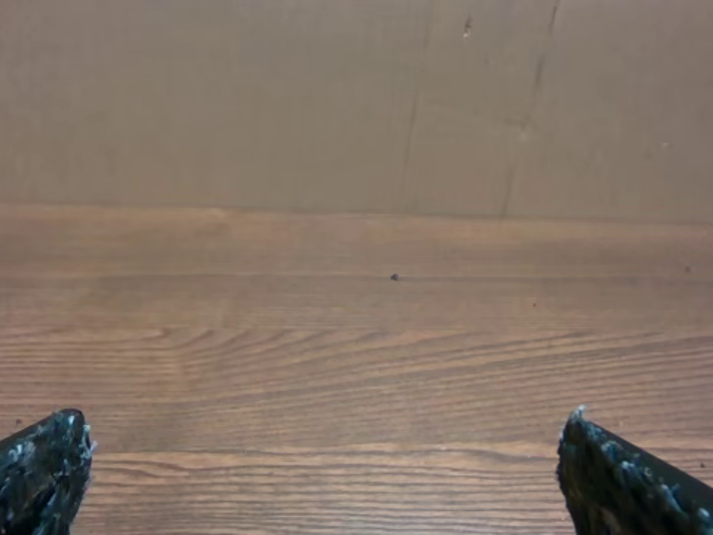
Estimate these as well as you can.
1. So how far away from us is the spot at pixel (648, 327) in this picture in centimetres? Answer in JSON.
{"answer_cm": 46.2}
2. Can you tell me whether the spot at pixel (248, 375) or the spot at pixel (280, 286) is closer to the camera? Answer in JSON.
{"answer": "spot at pixel (248, 375)"}
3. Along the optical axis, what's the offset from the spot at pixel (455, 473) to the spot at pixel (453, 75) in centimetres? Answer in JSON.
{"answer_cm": 27.9}
